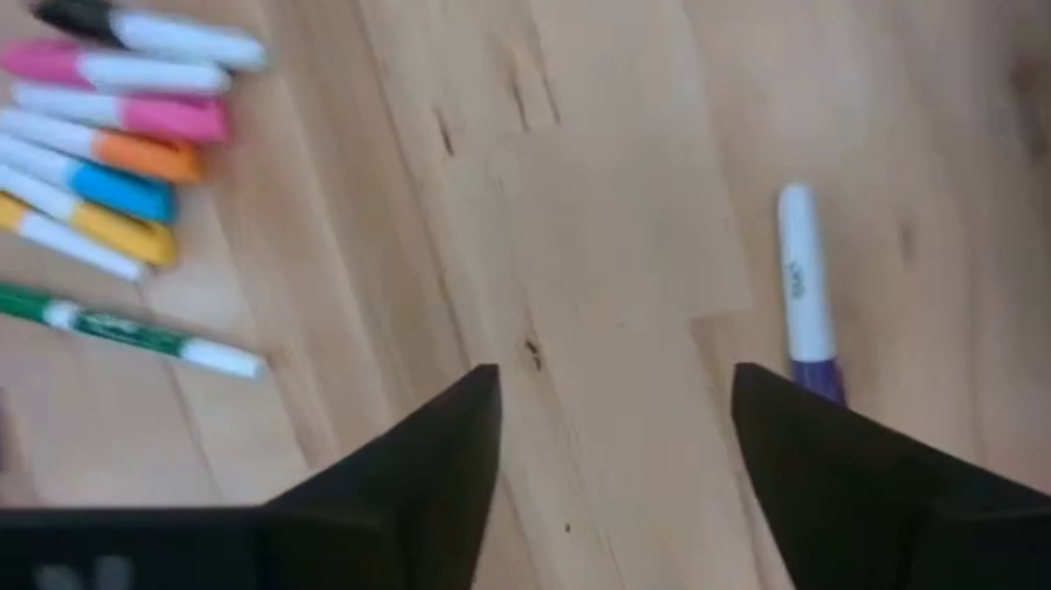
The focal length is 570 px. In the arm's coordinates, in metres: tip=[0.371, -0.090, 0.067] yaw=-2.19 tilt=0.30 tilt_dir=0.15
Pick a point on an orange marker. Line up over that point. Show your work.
Orange marker: pixel (162, 160)
Going straight down, the gripper lands at: (644, 310)
Offset right in the picture ≈ -0.167 m
Offset up in the picture ≈ 0.048 m
Picture right, in the arm's axes = (cos(yaw), sin(yaw)) = (cos(-2.19), sin(-2.19)) = (-0.580, -0.814)
Picture up, in the arm's axes = (-sin(yaw), cos(yaw)) = (0.814, -0.580)
Move = offset right × picture right + offset up × picture up = -0.167 × (-0.580, -0.814) + 0.048 × (0.814, -0.580) = (0.136, 0.108) m
Target = tip + move = (0.371, -0.090) + (0.136, 0.108) = (0.507, 0.018) m
Length of the move = √(0.136² + 0.108²) = 0.174 m
Lined up to begin with (within 0.02 m)? 0.174 ≥ 0.02, so no
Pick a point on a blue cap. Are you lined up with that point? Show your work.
Blue cap: pixel (142, 196)
Going straight down, the gripper lands at: (644, 310)
Offset right in the picture ≈ -0.177 m
Offset up in the picture ≈ 0.035 m
Picture right, in the arm's axes = (cos(yaw), sin(yaw)) = (cos(-2.19), sin(-2.19)) = (-0.580, -0.814)
Picture up, in the arm's axes = (-sin(yaw), cos(yaw)) = (0.814, -0.580)
Move = offset right × picture right + offset up × picture up = -0.177 × (-0.580, -0.814) + 0.035 × (0.814, -0.580) = (0.131, 0.124) m
Target = tip + move = (0.371, -0.090) + (0.131, 0.124) = (0.502, 0.034) m
Length of the move = √(0.131² + 0.124²) = 0.180 m
Lined up (within 0.02 m)? 0.180 ≥ 0.02, so no
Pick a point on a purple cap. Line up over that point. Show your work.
Purple cap: pixel (824, 375)
Going straight down, the gripper lands at: (644, 310)
Offset right in the picture ≈ 0.053 m
Offset up in the picture ≈ -0.015 m
Picture right, in the arm's axes = (cos(yaw), sin(yaw)) = (cos(-2.19), sin(-2.19)) = (-0.580, -0.814)
Picture up, in the arm's axes = (-sin(yaw), cos(yaw)) = (0.814, -0.580)
Move = offset right × picture right + offset up × picture up = 0.053 × (-0.580, -0.814) + (-0.015) × (0.814, -0.580) = (-0.043, -0.034) m
Target = tip + move = (0.371, -0.090) + (-0.043, -0.034) = (0.328, -0.124) m
Length of the move = √((-0.043)² + (-0.034)²) = 0.055 m
Lined up to begin with (within 0.02 m)? 0.055 ≥ 0.02, so no
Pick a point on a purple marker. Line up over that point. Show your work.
Purple marker: pixel (811, 344)
Going straight down, the gripper lands at: (644, 310)
Offset right in the picture ≈ 0.048 m
Offset up in the picture ≈ -0.006 m
Picture right, in the arm's axes = (cos(yaw), sin(yaw)) = (cos(-2.19), sin(-2.19)) = (-0.580, -0.814)
Picture up, in the arm's axes = (-sin(yaw), cos(yaw)) = (0.814, -0.580)
Move = offset right × picture right + offset up × picture up = 0.048 × (-0.580, -0.814) + (-0.006) × (0.814, -0.580) = (-0.033, -0.036) m
Target = tip + move = (0.371, -0.090) + (-0.033, -0.036) = (0.338, -0.126) m
Length of the move = √((-0.033)² + (-0.036)²) = 0.049 m
Lined up to begin with (within 0.02 m)? 0.049 ≥ 0.02, so no
